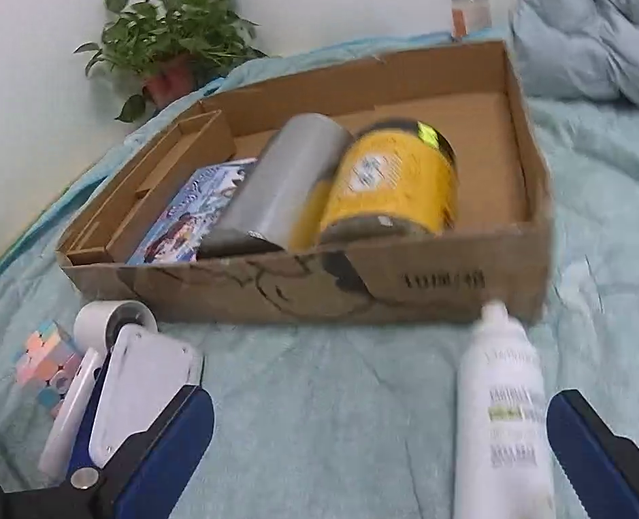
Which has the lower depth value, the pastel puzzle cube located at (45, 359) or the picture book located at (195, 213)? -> pastel puzzle cube
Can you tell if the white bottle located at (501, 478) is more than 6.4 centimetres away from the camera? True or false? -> true
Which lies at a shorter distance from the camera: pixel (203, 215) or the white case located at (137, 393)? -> white case located at (137, 393)
